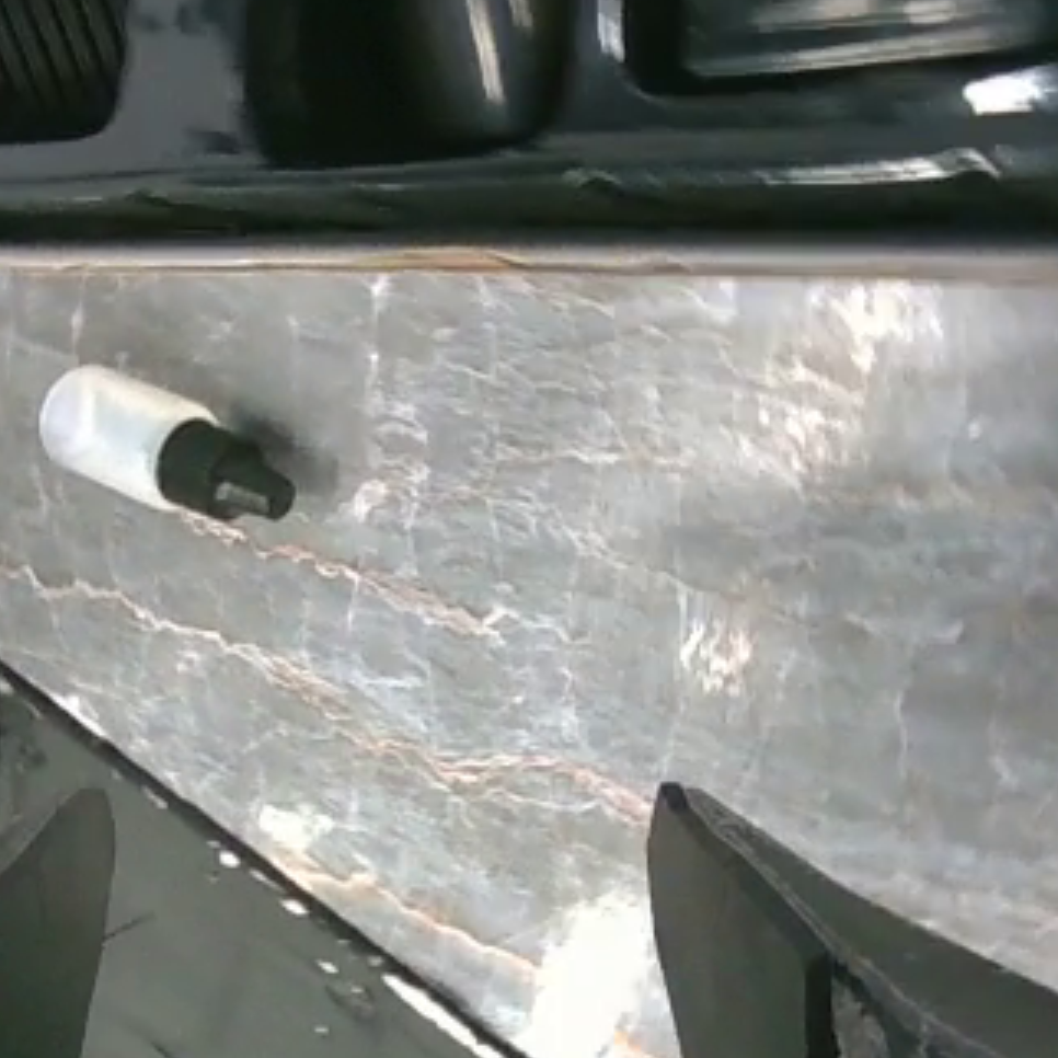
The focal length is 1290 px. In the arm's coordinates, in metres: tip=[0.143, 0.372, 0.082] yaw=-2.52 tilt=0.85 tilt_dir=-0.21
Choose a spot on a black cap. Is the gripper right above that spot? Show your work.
Black cap: at (218, 474)
Where the gripper would land: (650, 672)
Gap right in the image ≈ -0.077 m
Gap up in the image ≈ 0.027 m
Image right, in the arm's axes = (cos(yaw), sin(yaw)) = (cos(-2.52), sin(-2.52)) = (-0.813, -0.582)
Image up, in the arm's axes = (-sin(yaw), cos(yaw)) = (0.582, -0.813)
Move = gap right × image right + gap up × image up = -0.077 × (-0.813, -0.582) + 0.027 × (0.582, -0.813) = (0.078, 0.023) m
Target = tip + move = (0.143, 0.372) + (0.078, 0.023) = (0.221, 0.395) m
Distance to move = √(0.078² + 0.023²) = 0.081 m
Lined up (within 0.02 m)? 0.081 ≥ 0.02, so no
